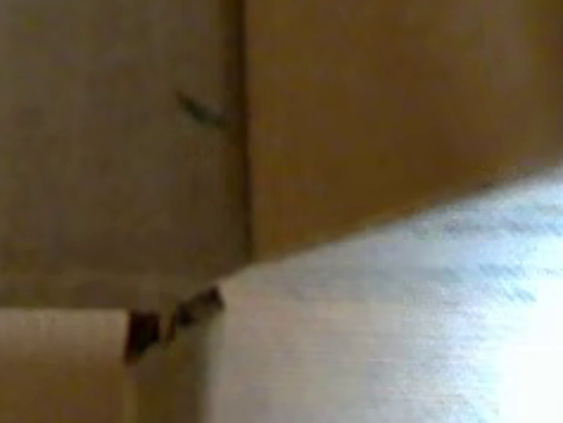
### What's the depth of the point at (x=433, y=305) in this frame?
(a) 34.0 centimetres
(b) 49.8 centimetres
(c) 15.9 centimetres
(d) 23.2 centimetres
(c) 15.9 centimetres

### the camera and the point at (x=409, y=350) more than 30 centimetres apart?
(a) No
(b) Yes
(a) No

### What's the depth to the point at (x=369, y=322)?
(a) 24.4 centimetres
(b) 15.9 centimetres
(b) 15.9 centimetres

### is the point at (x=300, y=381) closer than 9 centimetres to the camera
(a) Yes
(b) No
(b) No

